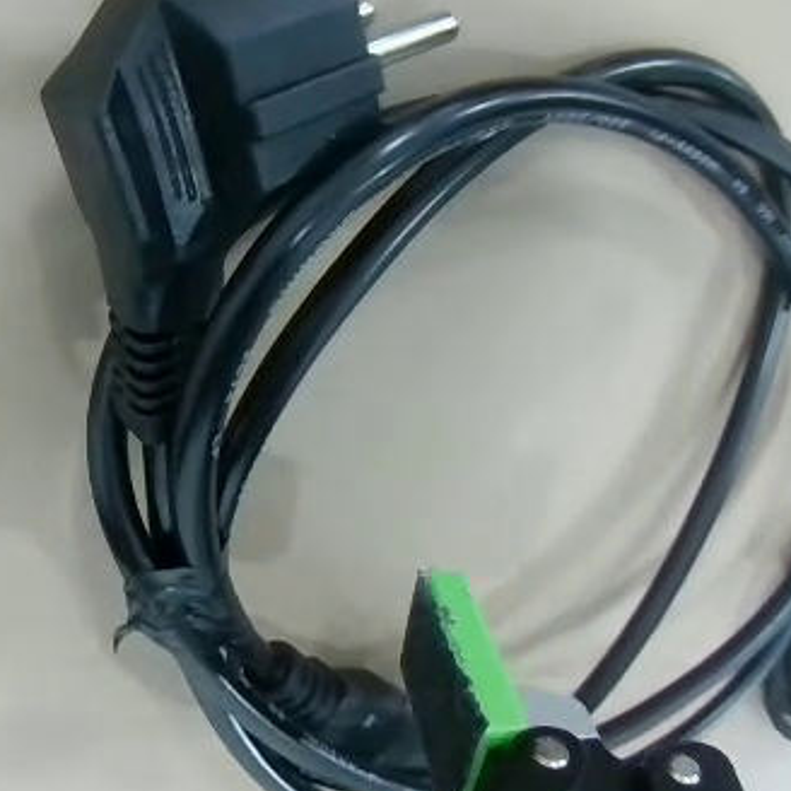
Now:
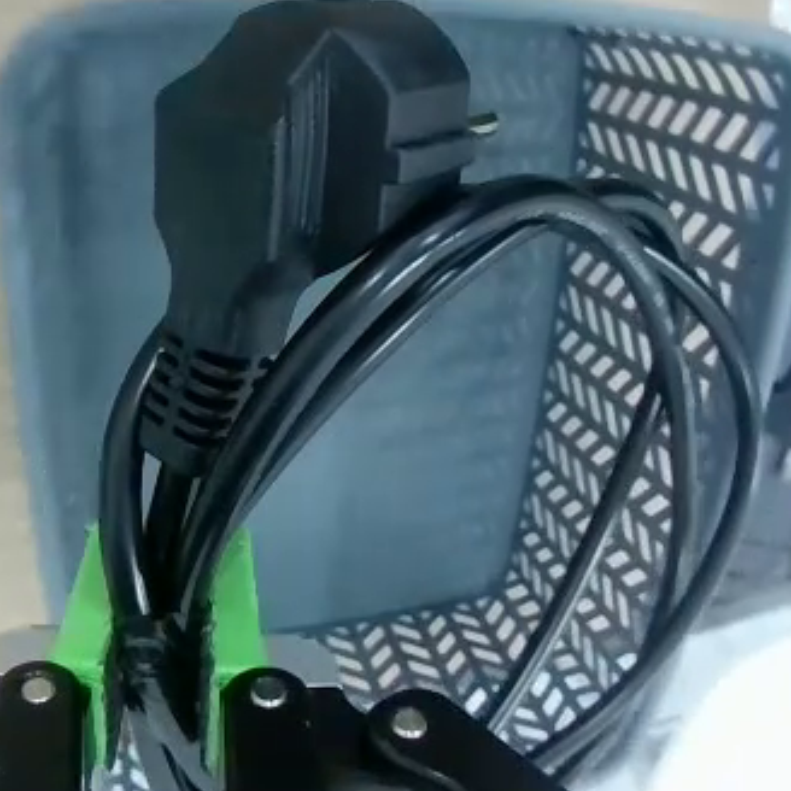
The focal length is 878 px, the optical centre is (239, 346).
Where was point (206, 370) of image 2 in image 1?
on the gripper
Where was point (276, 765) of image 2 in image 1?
on the gripper
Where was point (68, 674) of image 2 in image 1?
on the gripper
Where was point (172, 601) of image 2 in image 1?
on the gripper
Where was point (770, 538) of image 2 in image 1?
out of view
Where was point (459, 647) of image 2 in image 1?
out of view
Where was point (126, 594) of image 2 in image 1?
on the gripper
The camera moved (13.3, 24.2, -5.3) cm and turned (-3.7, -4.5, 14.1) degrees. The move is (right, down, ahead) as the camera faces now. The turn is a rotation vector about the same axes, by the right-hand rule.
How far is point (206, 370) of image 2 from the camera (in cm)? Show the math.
In image 1: it moves with the camera, so can't triangulate
Depth by eye ~ 11.7 cm
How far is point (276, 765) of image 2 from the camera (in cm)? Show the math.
In image 1: it moves with the camera, so can't triangulate
Depth by eye ~ 8.8 cm
